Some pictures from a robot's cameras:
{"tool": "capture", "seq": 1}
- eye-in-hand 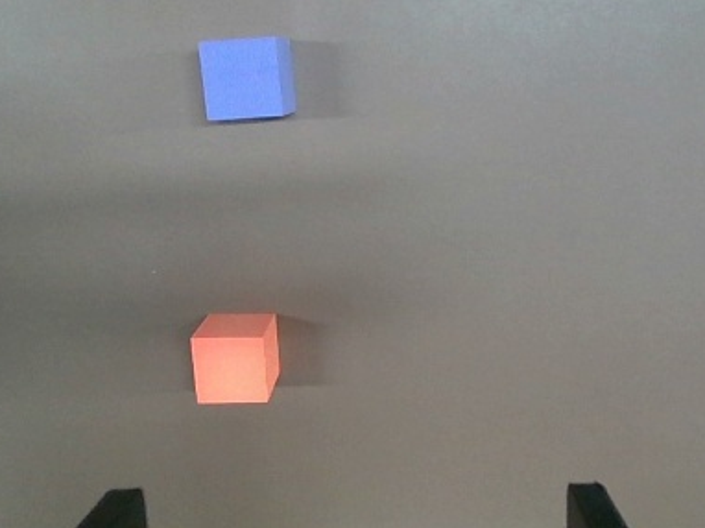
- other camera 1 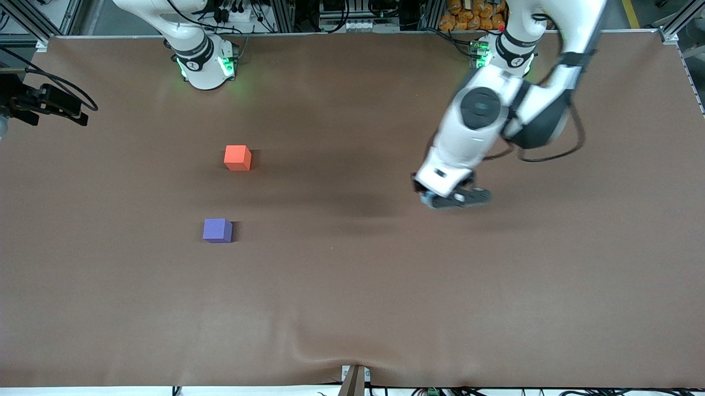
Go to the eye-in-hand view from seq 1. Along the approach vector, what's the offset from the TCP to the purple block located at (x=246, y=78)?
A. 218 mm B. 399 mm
B
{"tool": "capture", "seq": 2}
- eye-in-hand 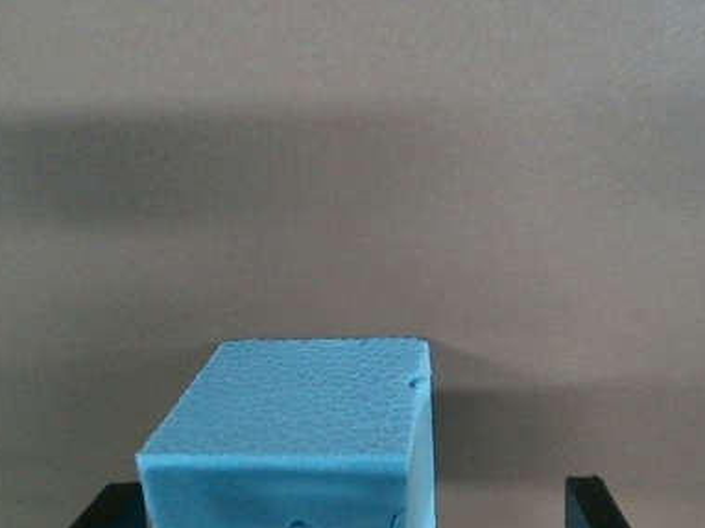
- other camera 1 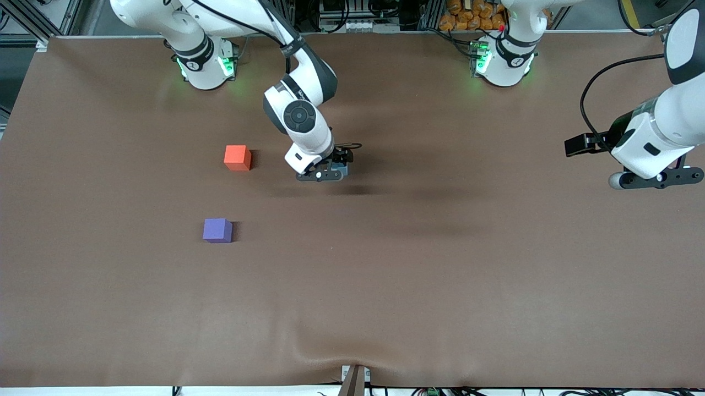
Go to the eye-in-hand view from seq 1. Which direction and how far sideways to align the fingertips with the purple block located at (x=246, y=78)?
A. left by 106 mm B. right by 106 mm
A
